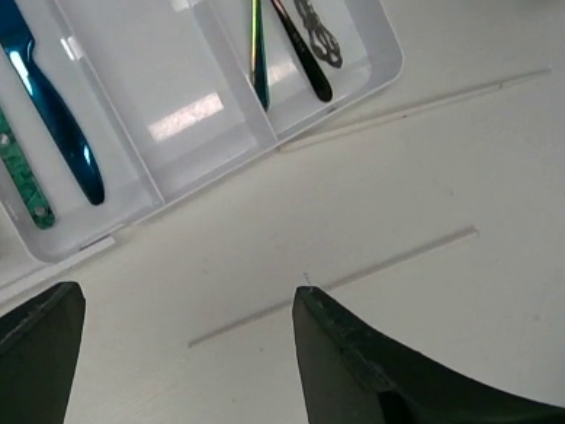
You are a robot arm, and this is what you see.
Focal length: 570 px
Query: Which one is less deep in the scene, the green-handled knife at <5, 143> or the forks at <256, 19>? Use a full sentence.
Result: Between the forks at <256, 19> and the green-handled knife at <5, 143>, the nearer to the camera turns out to be the green-handled knife.
Query: How far is the blue knife at <12, 34> from the green-handled knife at <5, 143>? Reply in plain English.
Result: Straight-line distance, the blue knife at <12, 34> to the green-handled knife at <5, 143>: 0.063 m.
Query: As seen in the photo, which lies farther from the camera: the blue knife at <12, 34> or the spot at pixel <265, 227>? Use a full sentence.
Result: Comparing the spot at pixel <265, 227> and the blue knife at <12, 34>, the more distant object is the spot at pixel <265, 227>.
Query: How much farther from the viewer is the spot at pixel <545, 26> than the spot at pixel <356, 61>? Use a full sentence.
Result: The distance from the camera to the spot at pixel <545, 26> exceeds that to the spot at pixel <356, 61> by 0.062 m.
Query: From this vantage point, how far off is the white tray at <143, 5>? Use a full sentence.
Result: In this image, the depth of the white tray at <143, 5> is roughly 0.345 m.
Query: What depth would a depth sensor at the camera report for the spot at pixel <355, 327>? Use a full sentence.
Result: Along the camera's viewing axis, the spot at pixel <355, 327> is 0.112 m out.
Query: I'd like the distance from the camera to the spot at pixel <170, 307>. Use a full sentence.
Result: Judging by eye, the spot at pixel <170, 307> is 0.364 m from the camera.
Query: Say the depth of the spot at pixel <144, 310>. Use a full sentence.
Result: From the viewpoint of this photo, the spot at pixel <144, 310> is 0.357 m away.
